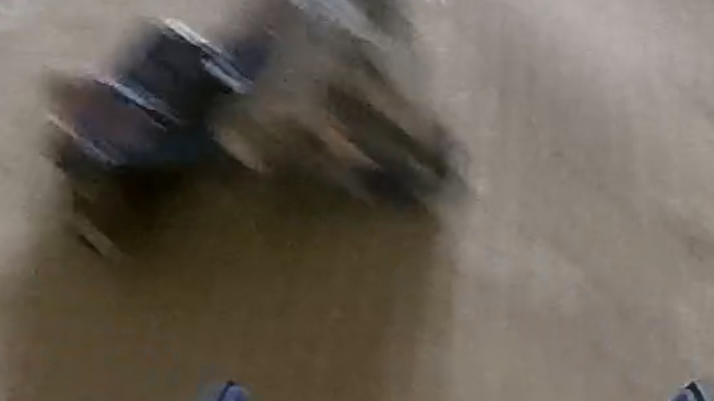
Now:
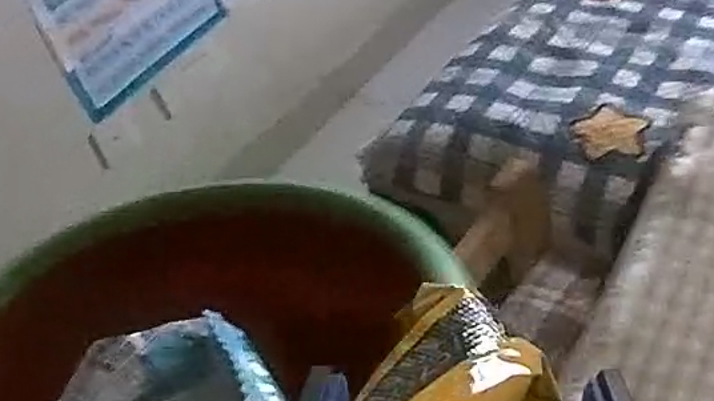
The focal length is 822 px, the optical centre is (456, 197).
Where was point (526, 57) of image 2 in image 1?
out of view
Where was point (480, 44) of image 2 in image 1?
out of view
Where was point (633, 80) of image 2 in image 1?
out of view
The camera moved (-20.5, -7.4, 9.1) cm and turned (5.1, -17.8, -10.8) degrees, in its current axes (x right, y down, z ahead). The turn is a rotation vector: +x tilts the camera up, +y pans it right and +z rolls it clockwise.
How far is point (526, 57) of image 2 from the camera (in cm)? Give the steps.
Match in image 1: out of view, so can't triangulate
Depth by eye ≈ 106.9 cm
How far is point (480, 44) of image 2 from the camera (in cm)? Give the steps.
Match in image 1: out of view, so can't triangulate
Depth by eye ≈ 112.6 cm
